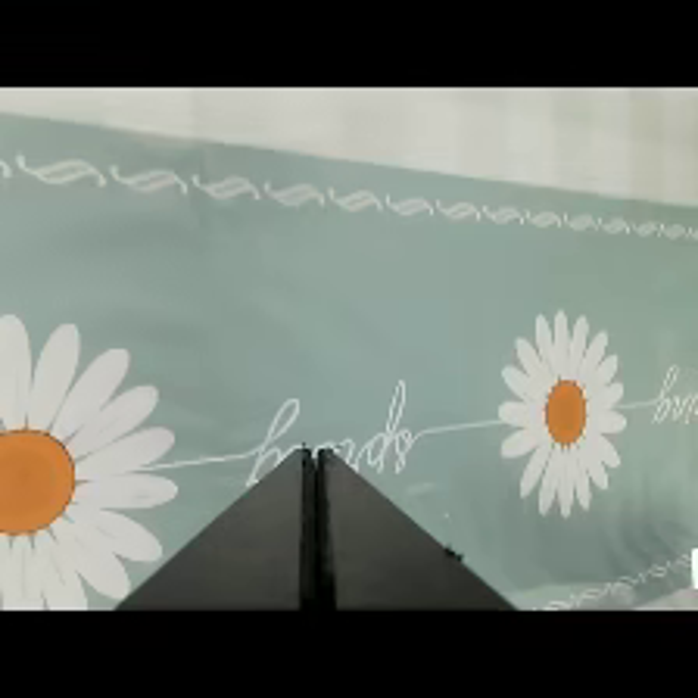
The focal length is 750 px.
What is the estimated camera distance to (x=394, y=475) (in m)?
0.372

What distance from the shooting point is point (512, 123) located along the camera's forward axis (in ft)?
1.404

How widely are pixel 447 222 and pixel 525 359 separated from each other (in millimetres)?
94

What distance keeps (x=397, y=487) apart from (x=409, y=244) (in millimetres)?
123

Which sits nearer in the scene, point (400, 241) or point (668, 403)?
point (400, 241)

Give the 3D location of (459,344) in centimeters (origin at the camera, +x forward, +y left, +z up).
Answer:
(40.0, -7.2, 0.9)

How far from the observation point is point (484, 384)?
0.411 meters

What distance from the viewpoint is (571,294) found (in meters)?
0.456

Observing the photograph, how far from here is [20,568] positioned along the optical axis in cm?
27.1

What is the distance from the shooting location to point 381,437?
0.368 m

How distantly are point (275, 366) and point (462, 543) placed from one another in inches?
5.87

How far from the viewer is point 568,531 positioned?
1.475ft

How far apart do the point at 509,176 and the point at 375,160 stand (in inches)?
3.86

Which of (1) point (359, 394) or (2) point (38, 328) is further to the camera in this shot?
(1) point (359, 394)

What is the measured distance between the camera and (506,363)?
42.1cm

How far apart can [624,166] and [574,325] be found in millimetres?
119

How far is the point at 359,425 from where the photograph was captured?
36.1 cm

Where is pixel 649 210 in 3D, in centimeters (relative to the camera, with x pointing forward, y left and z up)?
(50.6, -21.9, 10.2)

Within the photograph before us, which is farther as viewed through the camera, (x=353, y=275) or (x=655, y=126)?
(x=655, y=126)

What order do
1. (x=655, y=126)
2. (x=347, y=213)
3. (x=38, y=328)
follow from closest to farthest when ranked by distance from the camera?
(x=38, y=328) → (x=347, y=213) → (x=655, y=126)

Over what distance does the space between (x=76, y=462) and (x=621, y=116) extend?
0.405 meters

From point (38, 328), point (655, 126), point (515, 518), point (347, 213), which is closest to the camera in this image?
point (38, 328)

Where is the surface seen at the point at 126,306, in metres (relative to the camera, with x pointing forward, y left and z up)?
(0.295, 0.078, 0.021)
